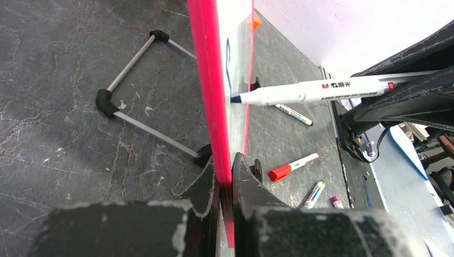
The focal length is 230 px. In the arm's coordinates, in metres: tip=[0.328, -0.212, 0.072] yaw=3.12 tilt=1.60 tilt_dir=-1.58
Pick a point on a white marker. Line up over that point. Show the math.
White marker: pixel (314, 91)
Where the gripper would land: (227, 158)
Gap right in the image: about 0.003 m
Gap up in the image: about -0.001 m
Image right, in the arm's axes = (cos(yaw), sin(yaw)) = (cos(3.12), sin(3.12)) = (-1.000, 0.022)
Image up, in the arm's axes = (-sin(yaw), cos(yaw)) = (-0.022, -1.000)
Move = gap right * image right + gap up * image up = 0.003 * (-1.000, 0.022) + (-0.001) * (-0.022, -1.000) = (-0.003, 0.001) m
Goal = tip + move = (0.328, -0.212) + (-0.003, 0.001) = (0.325, -0.211) m
Length of the move = sqrt((-0.003)^2 + 0.001^2) = 0.003 m
Lined up before moving (within 0.02 m)? 0.003 < 0.02, so yes
